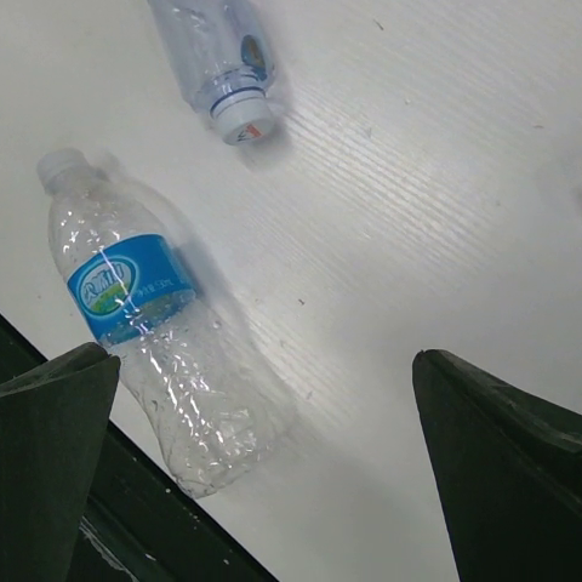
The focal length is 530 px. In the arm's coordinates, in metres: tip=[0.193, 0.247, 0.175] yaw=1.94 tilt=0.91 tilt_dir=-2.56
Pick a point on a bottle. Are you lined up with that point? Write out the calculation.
Bottle: at (216, 45)
Spot straight below the gripper: (338, 322)
Error right in the image ~ -0.066 m
Error up in the image ~ 0.157 m
Image right, in the arm's axes = (cos(yaw), sin(yaw)) = (cos(1.94), sin(1.94)) = (-0.361, 0.933)
Image up, in the arm's axes = (-sin(yaw), cos(yaw)) = (-0.933, -0.361)
Move = error right * image right + error up * image up = -0.066 * (-0.361, 0.933) + 0.157 * (-0.933, -0.361) = (-0.123, -0.118) m
Goal = tip + move = (0.193, 0.247) + (-0.123, -0.118) = (0.070, 0.129) m
Distance to move = sqrt((-0.123)**2 + (-0.118)**2) = 0.170 m
Lined up (within 0.02 m)? 0.170 >= 0.02, so no
